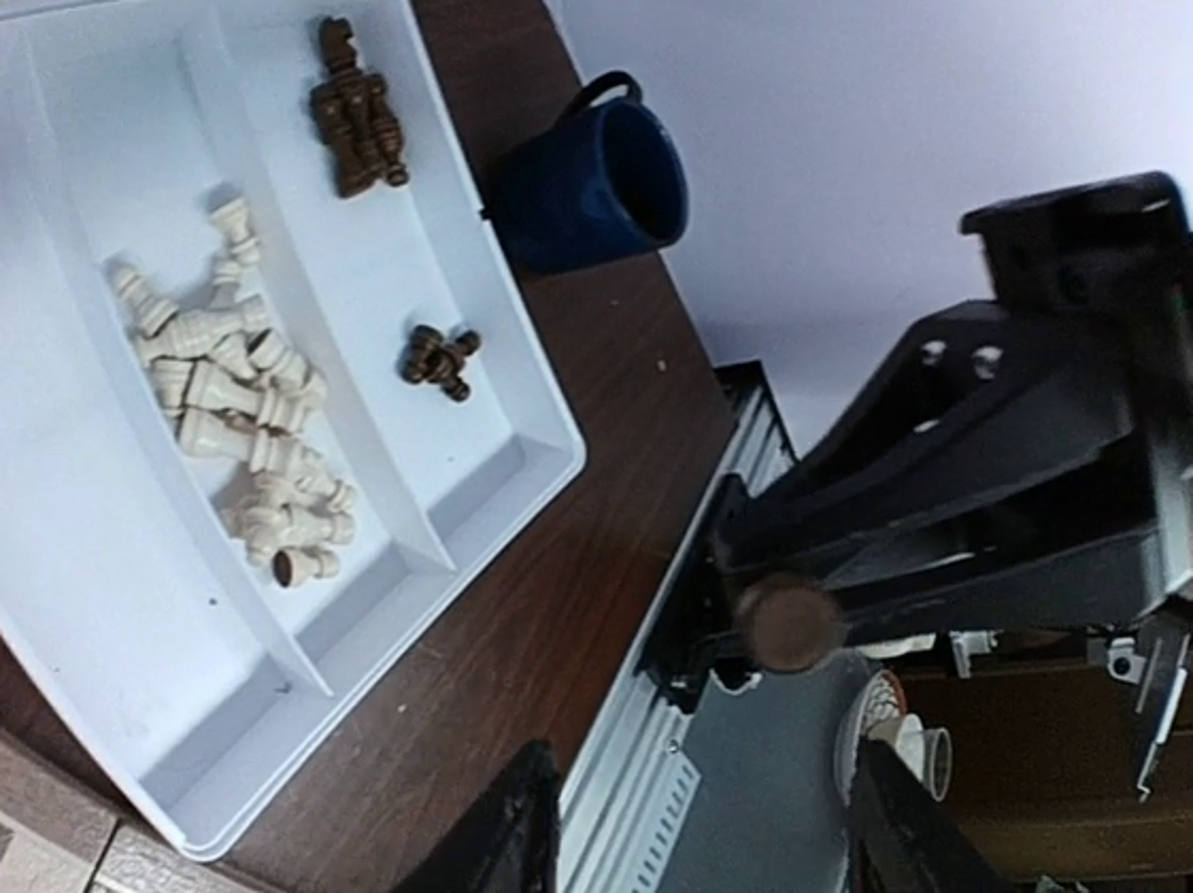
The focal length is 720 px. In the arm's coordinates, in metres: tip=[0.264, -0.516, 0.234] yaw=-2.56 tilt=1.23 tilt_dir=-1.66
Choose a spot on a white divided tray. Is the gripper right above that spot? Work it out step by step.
White divided tray: pixel (154, 94)
Spot straight below the gripper: (173, 671)
Offset right in the image ≈ -0.078 m
Offset up in the image ≈ 0.205 m
Image right, in the arm's axes = (cos(yaw), sin(yaw)) = (cos(-2.56), sin(-2.56)) = (-0.836, -0.549)
Image up, in the arm's axes = (-sin(yaw), cos(yaw)) = (0.549, -0.836)
Move = offset right · image right + offset up · image up = -0.078 · (-0.836, -0.549) + 0.205 · (0.549, -0.836) = (0.178, -0.129) m
Target = tip + move = (0.264, -0.516) + (0.178, -0.129) = (0.442, -0.645) m
Distance to move = √(0.178² + (-0.129)²) = 0.220 m
Lined up (within 0.02 m)? 0.220 ≥ 0.02, so no
